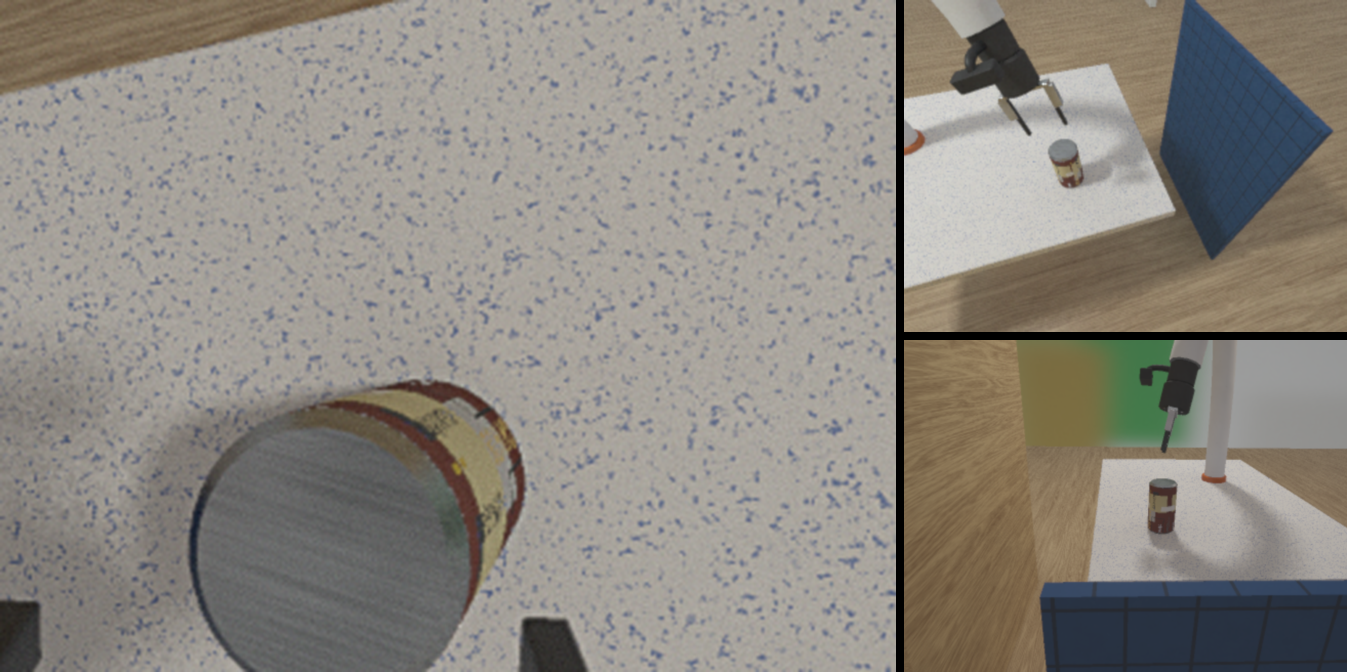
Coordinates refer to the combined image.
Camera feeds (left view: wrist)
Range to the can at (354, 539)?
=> Close to 22.1 cm.
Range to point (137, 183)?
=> Close to 36.1 cm.
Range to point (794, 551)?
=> Close to 32.3 cm.
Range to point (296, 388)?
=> Close to 35.1 cm.
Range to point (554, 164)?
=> Close to 33.3 cm.
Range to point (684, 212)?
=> Close to 32.7 cm.
